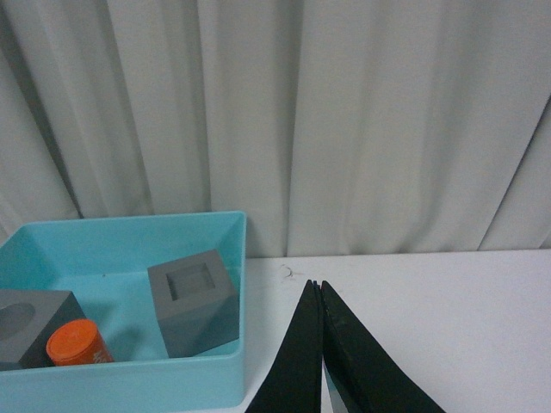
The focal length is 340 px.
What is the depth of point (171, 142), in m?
0.440
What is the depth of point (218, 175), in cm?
46.4
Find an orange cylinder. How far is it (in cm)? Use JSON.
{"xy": [77, 343], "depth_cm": 33.6}
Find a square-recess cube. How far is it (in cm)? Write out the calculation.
Location: (195, 298)
Opposite edges: (183, 258), (209, 348)
Apparent size = sqrt((209 - 183)^2 + (348 - 258)^2) = 94 px
Actual size: about 11.5 cm
Distance from the camera = focal length * actual size / apparent size = 340 * 11.5 / 94 = 41.6 cm
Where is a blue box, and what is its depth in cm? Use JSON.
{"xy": [96, 258], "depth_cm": 52.0}
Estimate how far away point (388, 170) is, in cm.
48.1
